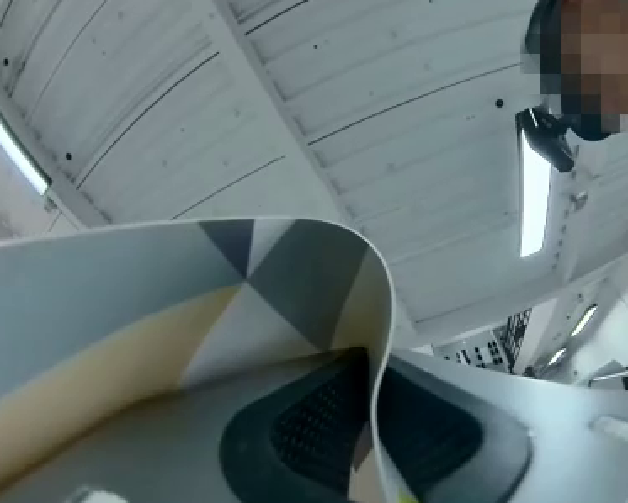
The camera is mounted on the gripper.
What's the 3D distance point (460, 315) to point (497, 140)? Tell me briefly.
In the real scene, point (460, 315) and point (497, 140) are separated by 2.29 m, point to point.
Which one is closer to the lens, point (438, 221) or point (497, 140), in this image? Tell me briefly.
From the camera's viewpoint, the closer of point (438, 221) and point (497, 140) is point (497, 140).
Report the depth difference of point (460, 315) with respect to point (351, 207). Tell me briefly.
Relative to the camera, point (460, 315) is deeper than point (351, 207) by 1.00 m.
